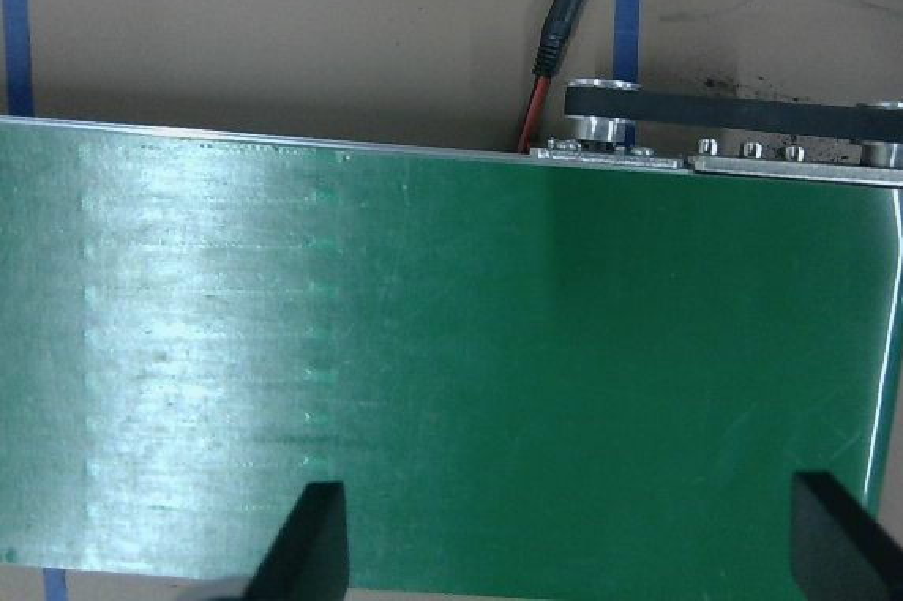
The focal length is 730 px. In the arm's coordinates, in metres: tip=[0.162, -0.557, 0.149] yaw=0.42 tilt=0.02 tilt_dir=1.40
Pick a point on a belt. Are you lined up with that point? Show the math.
Belt: pixel (472, 363)
Spot straight below the gripper: (543, 379)
Offset right in the image ~ -0.024 m
Offset up in the image ~ 0.006 m
Image right, in the arm's axes = (cos(yaw), sin(yaw)) = (cos(0.42), sin(0.42)) = (0.913, 0.408)
Image up, in the arm's axes = (-sin(yaw), cos(yaw)) = (-0.408, 0.913)
Move = offset right * image right + offset up * image up = -0.024 * (0.913, 0.408) + 0.006 * (-0.408, 0.913) = (-0.024, -0.004) m
Target = tip + move = (0.162, -0.557) + (-0.024, -0.004) = (0.138, -0.561) m
Distance to move = sqrt((-0.024)**2 + (-0.004)**2) = 0.024 m
Lined up (within 0.02 m)? 0.024 >= 0.02, so no
